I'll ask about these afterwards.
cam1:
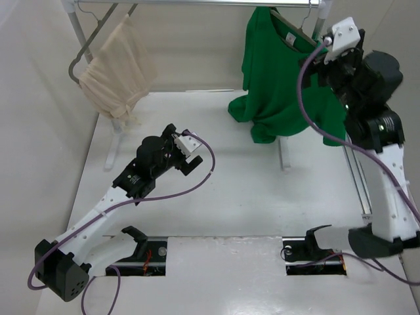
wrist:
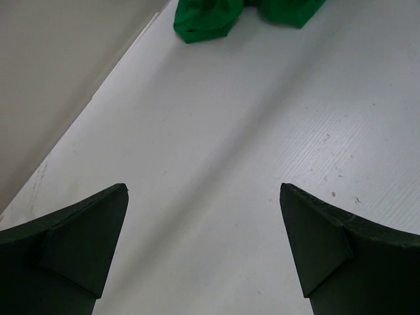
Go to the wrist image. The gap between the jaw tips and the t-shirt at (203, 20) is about 39 centimetres.
